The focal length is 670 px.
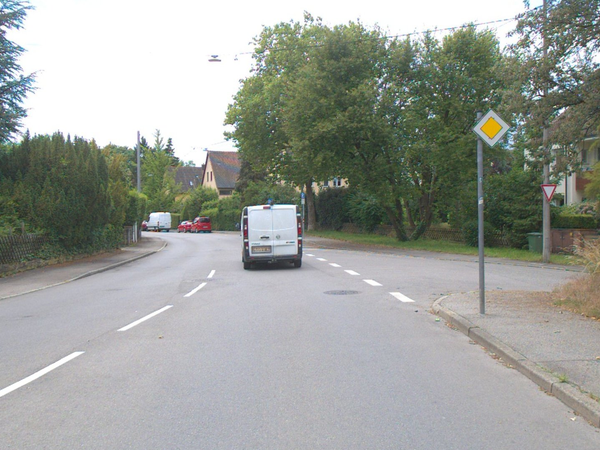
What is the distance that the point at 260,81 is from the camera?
52.0m

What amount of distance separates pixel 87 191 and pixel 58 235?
204 cm

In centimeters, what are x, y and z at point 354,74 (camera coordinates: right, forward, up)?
(291, 3596, 766)

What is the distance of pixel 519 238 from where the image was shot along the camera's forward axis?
3481cm

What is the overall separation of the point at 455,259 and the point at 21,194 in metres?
17.3

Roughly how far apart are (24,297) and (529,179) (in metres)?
26.3

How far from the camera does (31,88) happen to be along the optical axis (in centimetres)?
2615

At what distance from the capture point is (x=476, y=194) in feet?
128

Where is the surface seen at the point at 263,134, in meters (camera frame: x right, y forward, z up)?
(-2.75, 50.79, 6.53)

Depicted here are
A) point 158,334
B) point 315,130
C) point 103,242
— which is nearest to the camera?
point 158,334

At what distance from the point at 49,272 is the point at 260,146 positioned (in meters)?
36.9

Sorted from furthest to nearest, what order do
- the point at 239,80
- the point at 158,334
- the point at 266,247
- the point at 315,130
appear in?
1. the point at 239,80
2. the point at 315,130
3. the point at 266,247
4. the point at 158,334

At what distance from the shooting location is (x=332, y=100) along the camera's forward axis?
35040 millimetres

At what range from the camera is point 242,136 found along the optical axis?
5139 centimetres

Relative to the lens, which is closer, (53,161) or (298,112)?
(53,161)

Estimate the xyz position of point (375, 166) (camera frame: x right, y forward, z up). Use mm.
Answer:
(4178, 37253, 3065)

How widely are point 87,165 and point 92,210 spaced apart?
1.94m

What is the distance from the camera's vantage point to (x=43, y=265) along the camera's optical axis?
22.5 metres

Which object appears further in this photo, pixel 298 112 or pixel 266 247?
pixel 298 112

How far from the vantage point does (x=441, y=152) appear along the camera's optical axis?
118ft

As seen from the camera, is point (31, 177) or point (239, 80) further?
point (239, 80)

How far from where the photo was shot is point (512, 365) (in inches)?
288

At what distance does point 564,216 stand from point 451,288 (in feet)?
67.3
